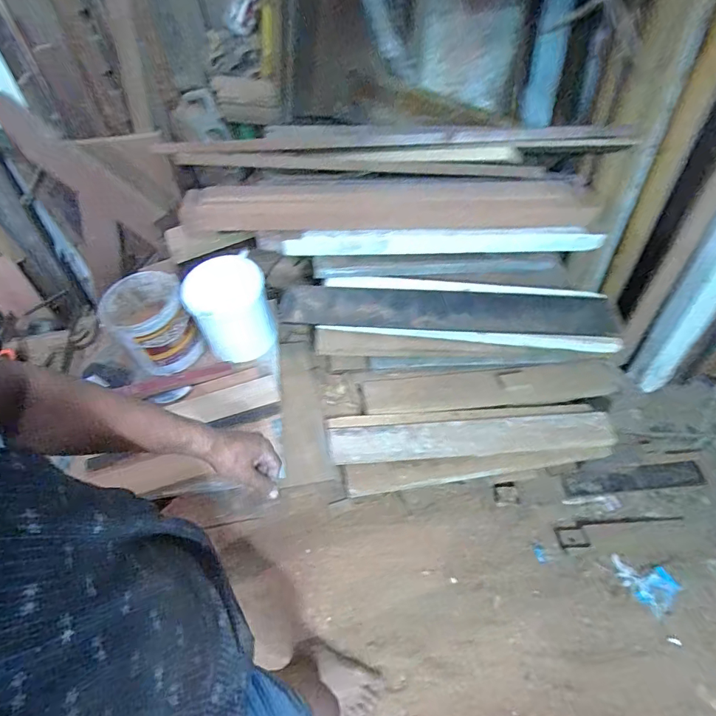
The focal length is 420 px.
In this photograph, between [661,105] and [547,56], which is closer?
[661,105]

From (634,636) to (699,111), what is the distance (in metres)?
1.300

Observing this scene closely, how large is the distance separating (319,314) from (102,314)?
552 millimetres

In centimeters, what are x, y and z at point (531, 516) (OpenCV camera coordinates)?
(52.2, 48.2, 136.8)

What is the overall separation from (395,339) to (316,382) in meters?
0.241

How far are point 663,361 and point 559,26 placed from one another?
100.1cm

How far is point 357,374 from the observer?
1106mm

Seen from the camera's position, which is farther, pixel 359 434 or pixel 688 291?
pixel 688 291

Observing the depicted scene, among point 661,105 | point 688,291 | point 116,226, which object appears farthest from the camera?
point 116,226

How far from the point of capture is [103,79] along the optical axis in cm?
123.0

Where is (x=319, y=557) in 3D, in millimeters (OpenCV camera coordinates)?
(-124, 607, 1306)

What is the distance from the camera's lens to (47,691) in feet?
0.703

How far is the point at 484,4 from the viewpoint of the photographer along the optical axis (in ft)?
2.785

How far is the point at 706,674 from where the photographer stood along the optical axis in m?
1.215

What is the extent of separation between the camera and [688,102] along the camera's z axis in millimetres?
915

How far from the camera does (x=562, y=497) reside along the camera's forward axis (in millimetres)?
1394

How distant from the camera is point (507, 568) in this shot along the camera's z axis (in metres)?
1.309

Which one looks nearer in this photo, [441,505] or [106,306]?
[106,306]

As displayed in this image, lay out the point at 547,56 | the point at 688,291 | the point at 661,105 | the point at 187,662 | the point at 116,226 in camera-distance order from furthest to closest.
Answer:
the point at 116,226 → the point at 688,291 → the point at 547,56 → the point at 661,105 → the point at 187,662

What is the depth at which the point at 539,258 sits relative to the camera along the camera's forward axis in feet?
3.517

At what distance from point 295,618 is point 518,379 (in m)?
0.913

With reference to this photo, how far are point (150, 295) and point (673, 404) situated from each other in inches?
66.85

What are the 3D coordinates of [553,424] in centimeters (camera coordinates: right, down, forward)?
(48.4, 16.3, 112.3)
